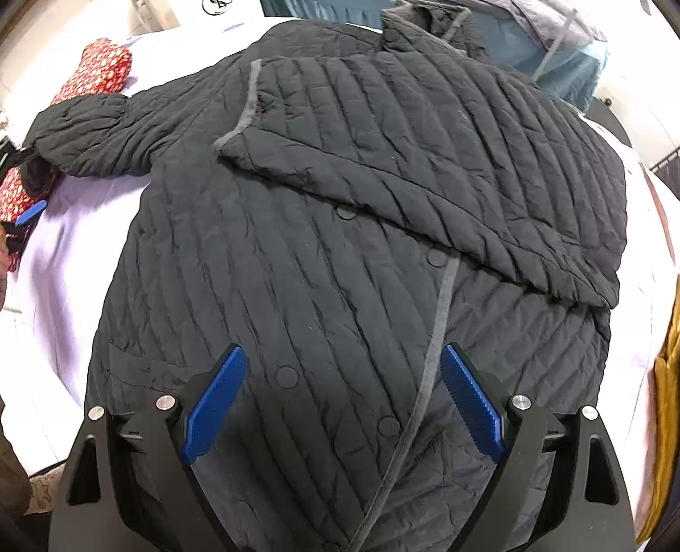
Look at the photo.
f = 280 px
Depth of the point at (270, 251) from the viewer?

Depth: 200 mm.

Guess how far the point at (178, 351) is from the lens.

Its depth is about 183 mm.

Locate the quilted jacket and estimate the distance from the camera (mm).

(298, 293), 192 mm

